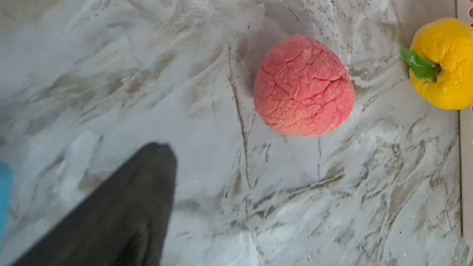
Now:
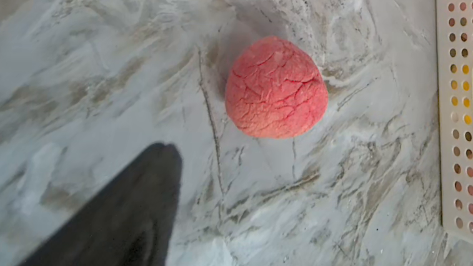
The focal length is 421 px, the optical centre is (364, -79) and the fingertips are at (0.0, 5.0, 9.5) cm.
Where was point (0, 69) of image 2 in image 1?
[43, 58]
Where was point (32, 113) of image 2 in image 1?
[72, 102]
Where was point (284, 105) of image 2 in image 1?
[312, 103]
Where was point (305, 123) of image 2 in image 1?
[332, 121]
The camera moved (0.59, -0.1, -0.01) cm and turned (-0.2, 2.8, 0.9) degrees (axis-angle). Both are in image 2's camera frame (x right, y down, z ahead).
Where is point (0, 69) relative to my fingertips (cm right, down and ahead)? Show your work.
In image 1: (43, 58)
Lens distortion: small
Corrected for the turn = (43, 58) rotated by (0.2, -2.8, -0.9) degrees = (12, 67)
Parallax in x = 12 - 0 = 12 px
Pixels from centre = 12 - 364 = -352 px
Depth = (focal length × move right - pixels from centre × move ahead) / parallax = (421 × 0.59 - (-352) × (-0.01)) / 12 = (248.39 - 3.52) / 12 = 244.87 / 12 = 20.4 cm
Right of the camera ≈ -17.7 cm
Down from the camera ≈ 6.6 cm
From the fingertips = (right, down, depth) - fingertips = (-17.7, 6.6, 20.4) - (0.0, 5.0, 9.5) = (-17.7, 1.6, 10.9) cm
Between the fingers? no
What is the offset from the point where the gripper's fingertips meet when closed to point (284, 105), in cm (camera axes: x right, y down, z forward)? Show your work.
In image 1: (312, 103)
Lens distortion: small
Corrected for the turn = (312, 103) rotated by (0.2, -2.8, -0.9) degrees = (294, 104)
Parallax in x = 294 - 284 = 10 px
Pixels from centre = 294 - 364 = -70 px
Depth = (focal length × move right - pixels from centre × move ahead) / parallax = (421 × 0.59 - (-70) × (-0.01)) / 10 = (248.39 - 0.7) / 10 = 247.69 / 10 = 24.8 cm
Right of the camera ≈ -4.7 cm
Down from the camera ≈ 10.1 cm
From the fingertips = (right, down, depth) - fingertips = (-4.7, 10.1, 24.8) - (0.0, 5.0, 9.5) = (-4.7, 5.1, 15.3) cm
Between the fingers? no
